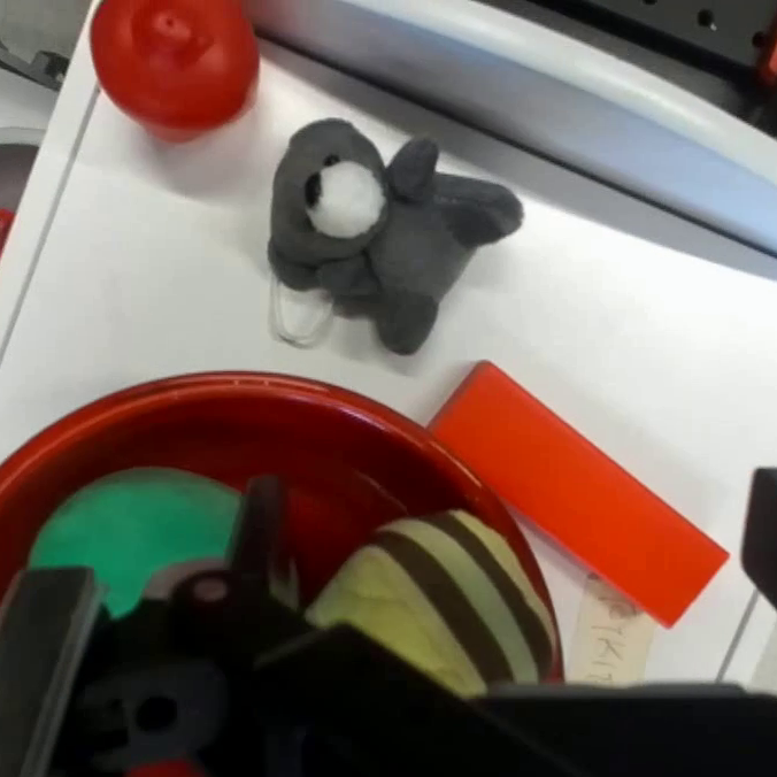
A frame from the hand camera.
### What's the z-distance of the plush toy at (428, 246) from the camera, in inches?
~8.7in

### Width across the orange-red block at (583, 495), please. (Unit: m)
~0.029m

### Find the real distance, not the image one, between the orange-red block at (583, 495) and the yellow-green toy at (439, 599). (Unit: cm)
~8.3cm

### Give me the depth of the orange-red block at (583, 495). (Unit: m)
~0.245m

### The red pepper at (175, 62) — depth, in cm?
~19.6cm

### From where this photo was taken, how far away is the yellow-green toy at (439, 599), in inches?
~7.0in

